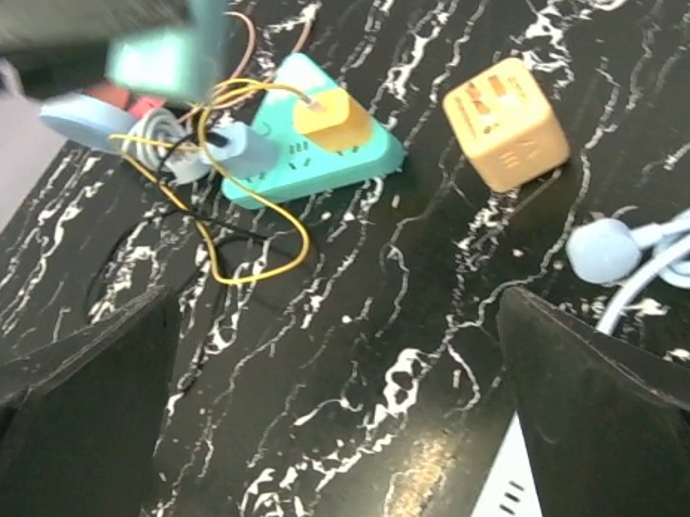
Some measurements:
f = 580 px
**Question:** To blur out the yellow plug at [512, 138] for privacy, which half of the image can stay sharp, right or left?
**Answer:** Left.

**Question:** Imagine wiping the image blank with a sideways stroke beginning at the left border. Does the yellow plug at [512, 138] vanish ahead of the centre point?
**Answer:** No.

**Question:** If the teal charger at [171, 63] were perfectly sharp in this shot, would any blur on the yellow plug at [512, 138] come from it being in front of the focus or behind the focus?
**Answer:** Behind the focus.

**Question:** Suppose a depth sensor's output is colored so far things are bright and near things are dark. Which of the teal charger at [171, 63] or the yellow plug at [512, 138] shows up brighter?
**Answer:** The yellow plug.

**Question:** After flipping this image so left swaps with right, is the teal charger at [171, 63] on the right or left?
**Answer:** Right.

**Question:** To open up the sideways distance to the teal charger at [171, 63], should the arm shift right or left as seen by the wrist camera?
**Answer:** Right.

